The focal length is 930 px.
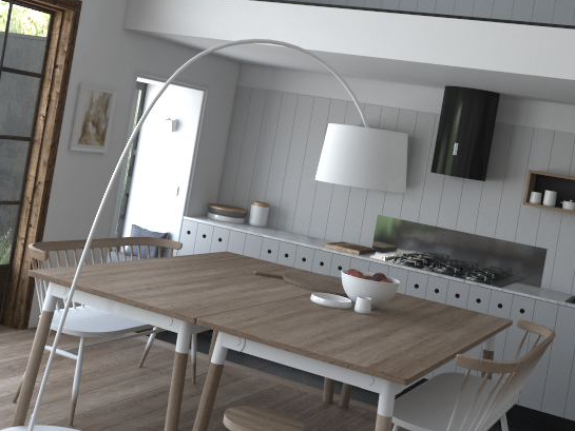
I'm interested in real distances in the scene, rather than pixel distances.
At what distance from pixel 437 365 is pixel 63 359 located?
262 centimetres

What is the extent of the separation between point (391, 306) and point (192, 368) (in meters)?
1.32

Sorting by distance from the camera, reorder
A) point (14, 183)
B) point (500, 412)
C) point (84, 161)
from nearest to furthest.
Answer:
point (500, 412) < point (14, 183) < point (84, 161)

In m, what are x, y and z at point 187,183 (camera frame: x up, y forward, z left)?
(0.27, 7.91, 0.85)

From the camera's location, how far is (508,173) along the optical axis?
7.40 metres

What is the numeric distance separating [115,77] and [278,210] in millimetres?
2169

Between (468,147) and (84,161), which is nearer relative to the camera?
(84,161)

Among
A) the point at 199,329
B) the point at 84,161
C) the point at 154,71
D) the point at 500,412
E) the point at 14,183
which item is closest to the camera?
the point at 199,329

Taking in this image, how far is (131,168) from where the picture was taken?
8108 mm

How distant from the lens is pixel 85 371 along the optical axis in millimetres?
5575

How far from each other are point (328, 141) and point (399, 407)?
1.28m

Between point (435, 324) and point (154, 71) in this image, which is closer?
point (435, 324)

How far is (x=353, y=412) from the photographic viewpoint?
5.80m

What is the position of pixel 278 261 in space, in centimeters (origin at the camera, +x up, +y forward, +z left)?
(-37, 757, 8)

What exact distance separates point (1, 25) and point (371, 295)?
283 cm

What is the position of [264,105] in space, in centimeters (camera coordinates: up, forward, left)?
(97, 824, 21)

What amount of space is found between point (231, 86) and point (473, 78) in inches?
105

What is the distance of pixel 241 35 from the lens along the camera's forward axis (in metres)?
6.20

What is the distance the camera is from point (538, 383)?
678 centimetres

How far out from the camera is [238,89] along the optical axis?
833 cm

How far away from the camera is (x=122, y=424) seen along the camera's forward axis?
15.8ft

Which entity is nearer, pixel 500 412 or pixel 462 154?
pixel 500 412

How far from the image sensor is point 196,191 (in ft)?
26.4
